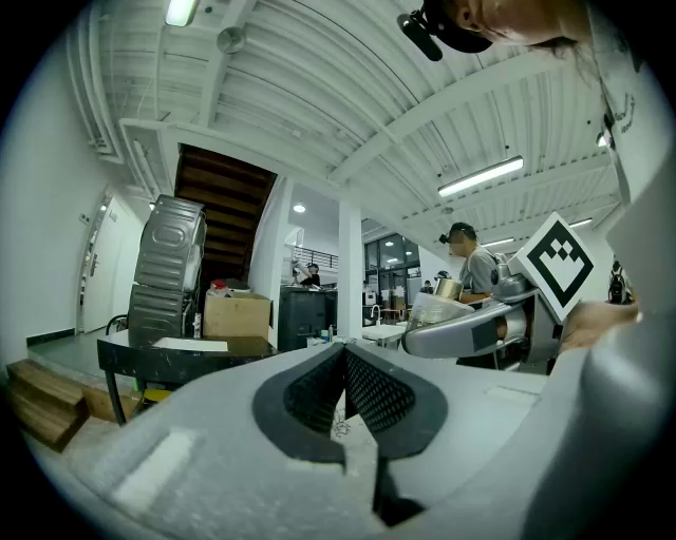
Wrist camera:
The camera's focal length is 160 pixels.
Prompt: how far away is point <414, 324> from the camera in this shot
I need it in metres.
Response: 0.14

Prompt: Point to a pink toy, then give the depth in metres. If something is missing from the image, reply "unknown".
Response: unknown

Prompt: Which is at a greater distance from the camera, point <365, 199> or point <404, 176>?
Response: point <365, 199>

